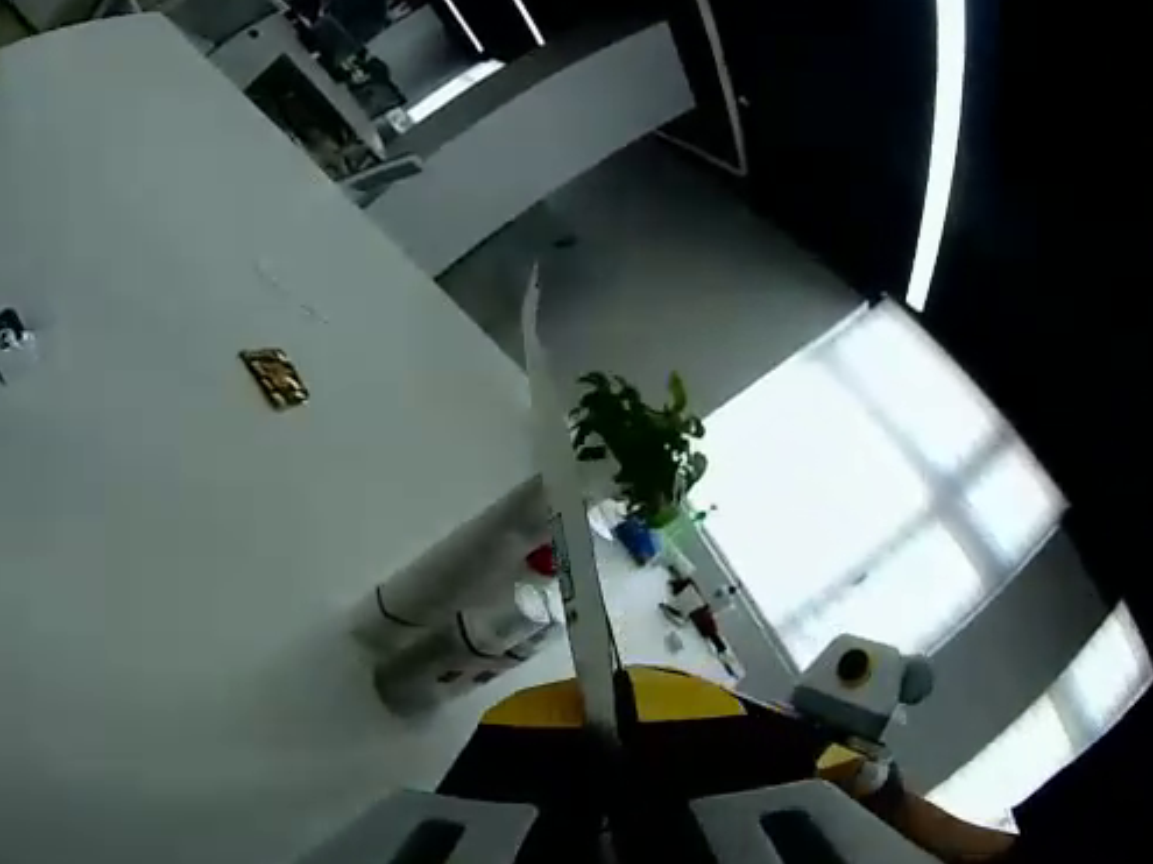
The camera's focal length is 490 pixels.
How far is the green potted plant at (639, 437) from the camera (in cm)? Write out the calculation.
Actual span ≈ 30.4 cm
Edge pixels: (639, 392), (639, 518)
Span in the image = 518 − 392 = 126 px
Distance from the camera = focal length × actual span ÷ span in the image = 490 × 30.4 ÷ 126 = 118.2 cm
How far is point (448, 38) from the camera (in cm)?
432.1
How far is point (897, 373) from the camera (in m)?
2.47
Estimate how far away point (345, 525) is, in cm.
34.2
